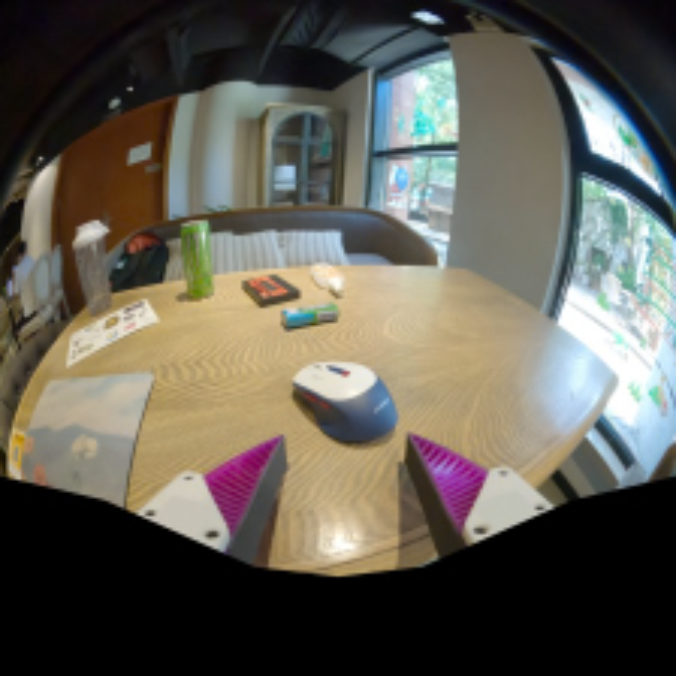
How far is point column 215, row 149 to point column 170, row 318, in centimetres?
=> 267.7
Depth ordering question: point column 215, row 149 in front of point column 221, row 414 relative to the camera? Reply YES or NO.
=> NO
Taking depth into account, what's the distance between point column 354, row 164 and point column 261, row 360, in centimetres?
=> 253.6
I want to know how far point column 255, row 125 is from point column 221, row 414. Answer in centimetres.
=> 309.3
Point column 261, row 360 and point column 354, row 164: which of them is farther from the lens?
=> point column 354, row 164
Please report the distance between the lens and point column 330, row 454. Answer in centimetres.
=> 20.6
